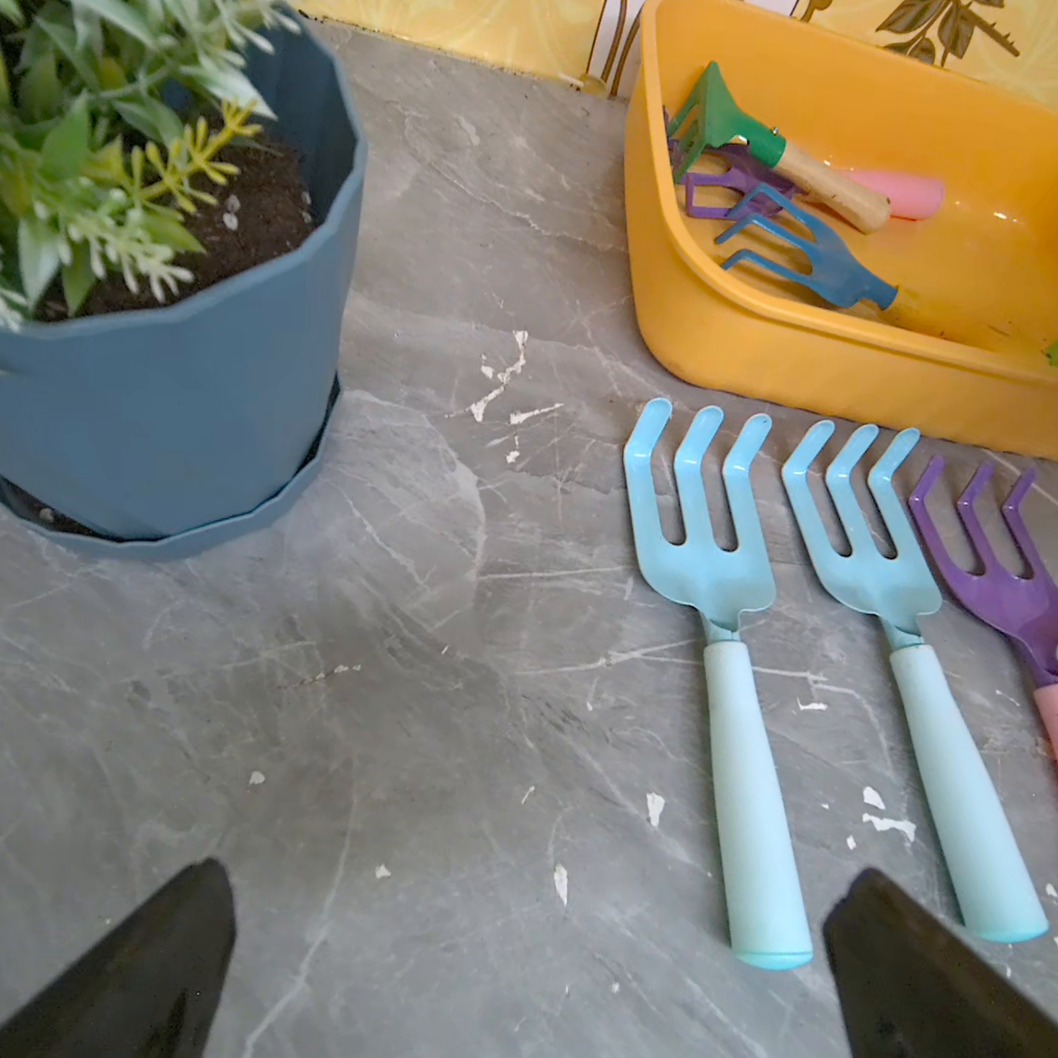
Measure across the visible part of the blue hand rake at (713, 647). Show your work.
True size ≈ 20.2 cm
Edge pixels: (695, 416), (738, 956)
Apparent size = √((738 − 695)² + (956 − 416)²) = 542 px
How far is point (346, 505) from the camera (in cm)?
25.5
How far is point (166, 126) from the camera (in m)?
0.12
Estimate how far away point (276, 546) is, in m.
0.24
